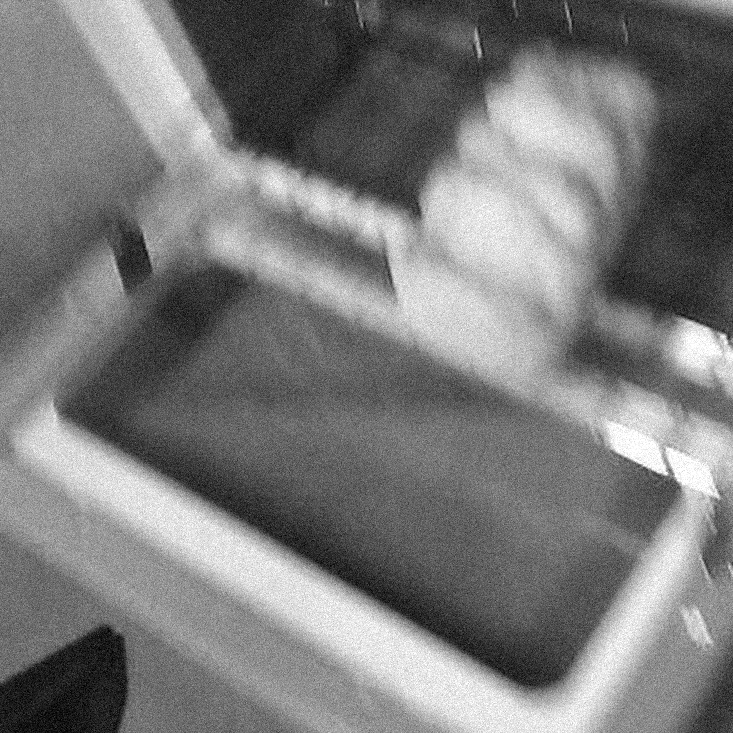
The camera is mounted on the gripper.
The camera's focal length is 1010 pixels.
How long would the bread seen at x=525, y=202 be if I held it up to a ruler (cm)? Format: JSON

{"estimate_cm": 10.3}

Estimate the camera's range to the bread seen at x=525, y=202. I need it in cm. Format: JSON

{"estimate_cm": 28.4}

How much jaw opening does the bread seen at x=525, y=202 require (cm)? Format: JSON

{"estimate_cm": 5.9}

